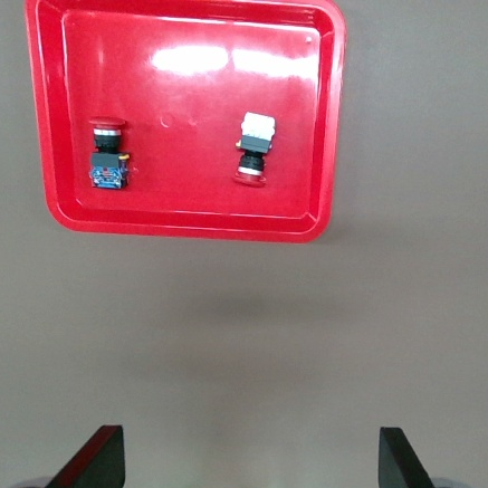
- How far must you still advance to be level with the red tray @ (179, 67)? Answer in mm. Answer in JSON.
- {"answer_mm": 346}
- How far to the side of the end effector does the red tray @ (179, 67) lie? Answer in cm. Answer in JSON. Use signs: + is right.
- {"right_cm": -10.4}
